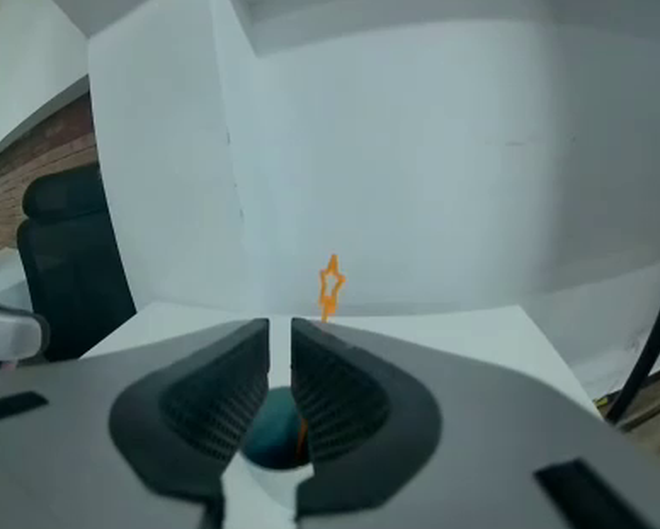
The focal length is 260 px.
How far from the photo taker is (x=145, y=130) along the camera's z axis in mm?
395

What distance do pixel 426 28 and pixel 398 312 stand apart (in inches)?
26.86

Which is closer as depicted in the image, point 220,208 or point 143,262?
point 220,208

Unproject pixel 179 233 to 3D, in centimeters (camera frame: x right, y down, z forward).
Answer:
(-31.7, -5.4, 48.5)

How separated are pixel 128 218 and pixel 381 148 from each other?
2.052 ft

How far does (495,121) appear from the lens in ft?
1.560

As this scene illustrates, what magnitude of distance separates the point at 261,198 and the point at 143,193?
271 mm

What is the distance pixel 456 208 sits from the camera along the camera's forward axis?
570mm

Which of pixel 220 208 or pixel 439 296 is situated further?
pixel 439 296

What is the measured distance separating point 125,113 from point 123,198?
205 millimetres

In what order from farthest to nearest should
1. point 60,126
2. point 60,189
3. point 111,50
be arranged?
point 60,126 > point 60,189 > point 111,50

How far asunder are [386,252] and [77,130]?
1186 mm

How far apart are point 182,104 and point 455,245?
26.38 inches

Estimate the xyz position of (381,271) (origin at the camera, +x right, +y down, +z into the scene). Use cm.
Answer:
(12.9, 1.9, 65.9)

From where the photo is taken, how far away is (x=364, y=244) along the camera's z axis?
0.634 metres

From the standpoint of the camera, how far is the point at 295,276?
69.8 cm

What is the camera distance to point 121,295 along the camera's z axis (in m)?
0.675

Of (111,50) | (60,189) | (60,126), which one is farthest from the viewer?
(60,126)

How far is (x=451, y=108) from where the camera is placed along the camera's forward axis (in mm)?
476

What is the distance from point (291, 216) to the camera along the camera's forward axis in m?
0.627

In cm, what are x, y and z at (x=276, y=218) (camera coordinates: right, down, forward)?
(-12.8, -10.9, 60.6)

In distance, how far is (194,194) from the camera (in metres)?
0.441

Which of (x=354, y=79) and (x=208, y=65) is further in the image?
(x=354, y=79)
